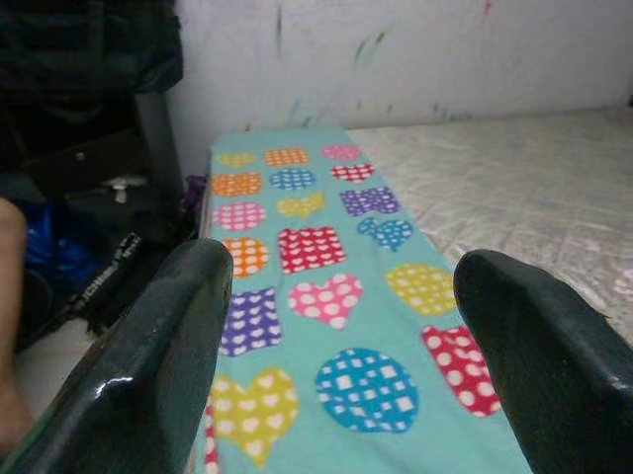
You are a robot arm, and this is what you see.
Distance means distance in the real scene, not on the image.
The direct distance between pixel (64, 310) and pixel (292, 252) works out to 85.0 cm.
Pixel (64, 310) has a depth from the camera of 121.5 cm.
Comparing how far pixel (324, 236) and pixel (310, 435) are from the camera, the nearer is pixel (310, 435).
From the look of it, pixel (292, 252) is 80.5 cm from the camera.
The camera is separated from pixel (365, 379) by 53.5 cm.
From where the picture was taken, pixel (604, 301) is about 66.7 cm away.
From the look of it, pixel (561, 389) is 6.4 cm from the camera.
